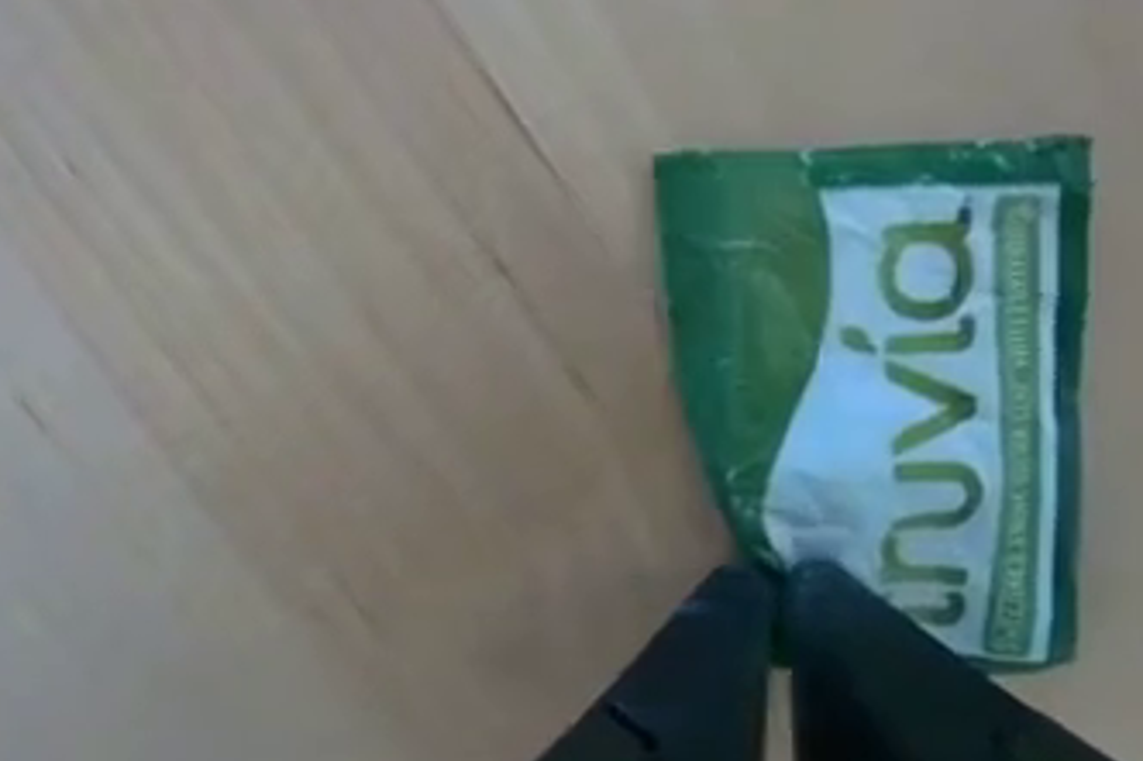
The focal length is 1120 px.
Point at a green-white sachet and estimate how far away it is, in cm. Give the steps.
Position in the image: (876, 263)
Edge pixels: (689, 416), (1074, 401)
Span in the image = sqrt((1074 - 689)^2 + (416 - 401)^2) = 385 px
Real span ≈ 3.4 cm
Depth = focal length * real span / span in the image = 1120 * 3.4 / 385 = 9.9 cm
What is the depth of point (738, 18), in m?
0.095
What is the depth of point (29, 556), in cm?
9.9
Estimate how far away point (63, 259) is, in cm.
9.6
